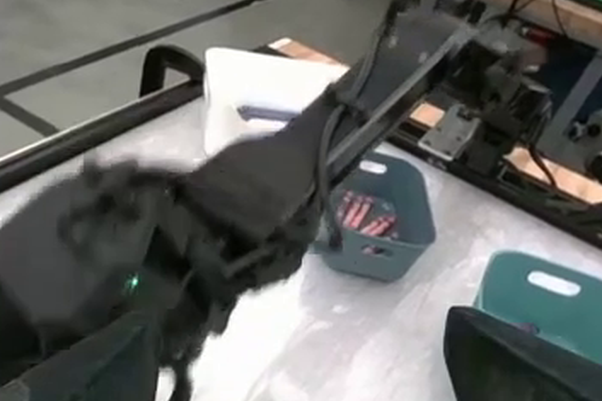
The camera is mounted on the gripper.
how far ahead along the gripper direction is the small blue-grey bin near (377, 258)
Tell me briefly.
Approx. 0.402 m.
In which direction and by how much should the end effector translate sideways to align with the small blue-grey bin? Tell me briefly.
Looks like 0.110 m right.
